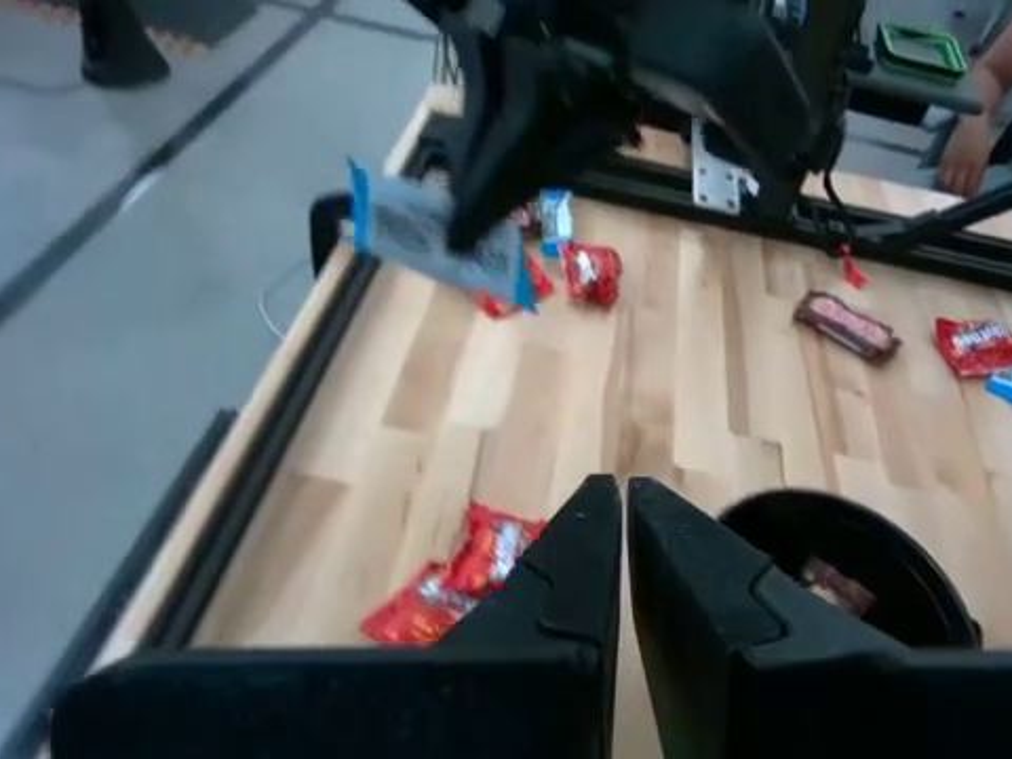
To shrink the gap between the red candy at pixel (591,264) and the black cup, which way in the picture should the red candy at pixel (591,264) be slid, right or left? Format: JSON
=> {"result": "right"}
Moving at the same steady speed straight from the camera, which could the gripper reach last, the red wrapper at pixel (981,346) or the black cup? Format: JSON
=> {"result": "the red wrapper"}
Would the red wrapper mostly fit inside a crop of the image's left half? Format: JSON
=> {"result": "no"}
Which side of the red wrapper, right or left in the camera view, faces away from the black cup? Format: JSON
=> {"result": "right"}
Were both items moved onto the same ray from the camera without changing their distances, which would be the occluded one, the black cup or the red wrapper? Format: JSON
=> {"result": "the red wrapper"}
